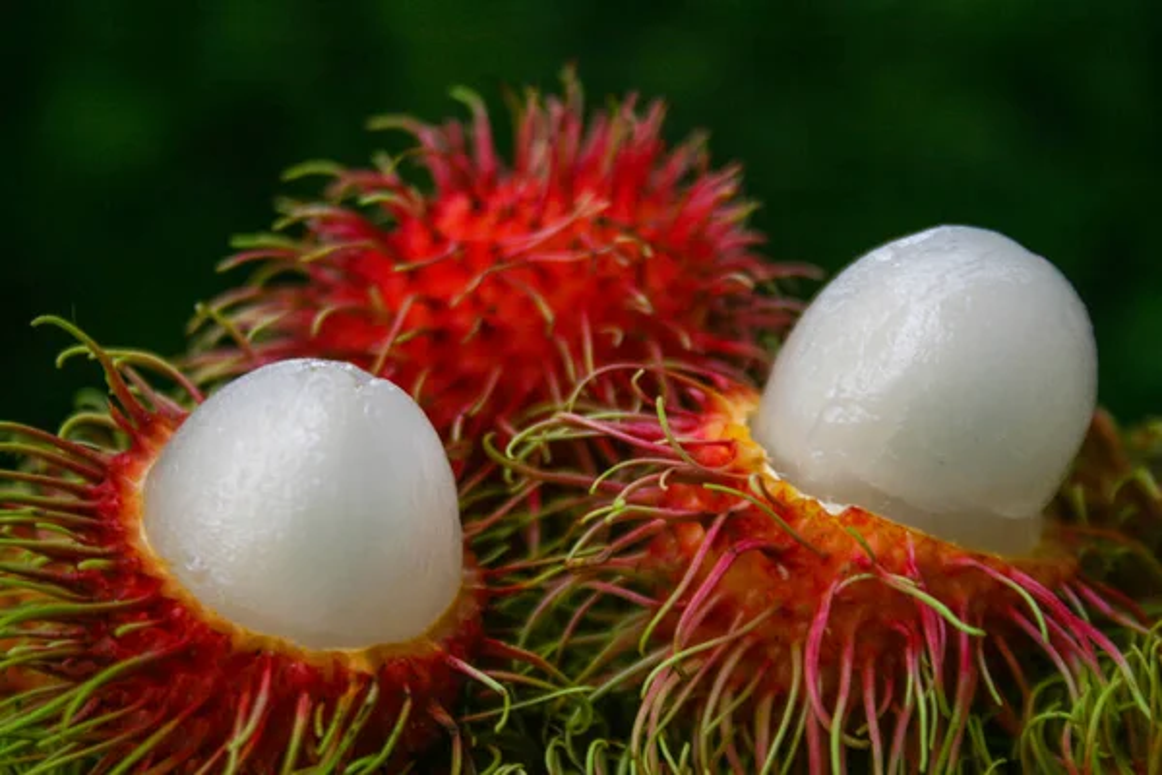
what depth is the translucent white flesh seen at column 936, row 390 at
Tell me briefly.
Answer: 196 millimeters or so.
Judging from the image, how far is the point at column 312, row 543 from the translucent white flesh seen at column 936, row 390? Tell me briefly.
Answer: Approximately 53 millimeters.
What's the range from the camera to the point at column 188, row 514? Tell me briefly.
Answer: 190 millimeters from the camera.
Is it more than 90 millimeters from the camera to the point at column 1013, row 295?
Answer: yes
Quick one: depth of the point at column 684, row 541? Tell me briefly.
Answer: Depth: 201 millimeters.
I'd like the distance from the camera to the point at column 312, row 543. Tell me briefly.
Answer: Depth: 186 millimeters.
